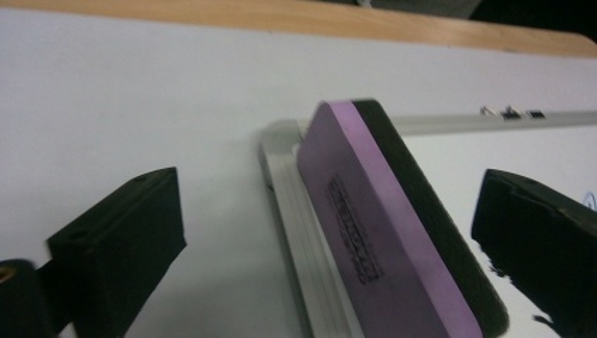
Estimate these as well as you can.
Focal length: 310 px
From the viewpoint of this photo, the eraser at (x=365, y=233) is 12 cm away.
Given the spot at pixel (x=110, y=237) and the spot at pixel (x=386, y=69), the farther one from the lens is the spot at pixel (x=386, y=69).
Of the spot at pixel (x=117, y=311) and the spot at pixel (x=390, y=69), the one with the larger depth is the spot at pixel (x=390, y=69).
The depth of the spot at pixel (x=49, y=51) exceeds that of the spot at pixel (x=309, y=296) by 5 cm.
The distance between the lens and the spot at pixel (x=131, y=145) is 17 cm.
